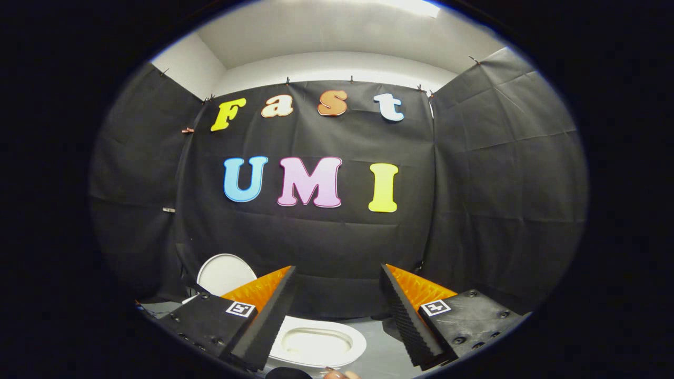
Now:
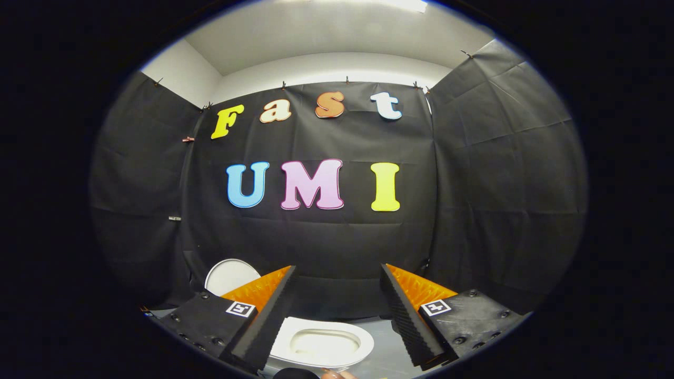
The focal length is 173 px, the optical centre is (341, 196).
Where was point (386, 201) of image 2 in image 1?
[384, 202]
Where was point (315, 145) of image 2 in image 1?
[315, 142]
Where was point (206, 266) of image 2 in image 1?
[198, 260]
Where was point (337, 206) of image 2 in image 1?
[334, 204]
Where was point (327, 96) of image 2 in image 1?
[330, 94]
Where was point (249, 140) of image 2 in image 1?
[249, 134]
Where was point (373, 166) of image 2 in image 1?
[372, 166]
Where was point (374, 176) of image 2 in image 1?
[373, 176]
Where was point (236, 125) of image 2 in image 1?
[237, 118]
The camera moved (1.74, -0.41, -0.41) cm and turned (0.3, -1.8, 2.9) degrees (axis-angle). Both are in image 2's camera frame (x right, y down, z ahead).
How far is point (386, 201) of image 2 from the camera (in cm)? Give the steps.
Same point in image 1: (384, 202)
Lens distortion: small
Without the rotation = (384, 202) rotated by (-0.3, 1.8, -2.9) degrees = (390, 201)
Shift in x = 390 - 386 = 4 px, too small to triangulate
Depth ≈ 93.8 cm
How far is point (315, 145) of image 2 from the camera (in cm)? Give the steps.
Same point in image 1: (315, 142)
Lens distortion: too large to triangulate
Depth ≈ 101.2 cm
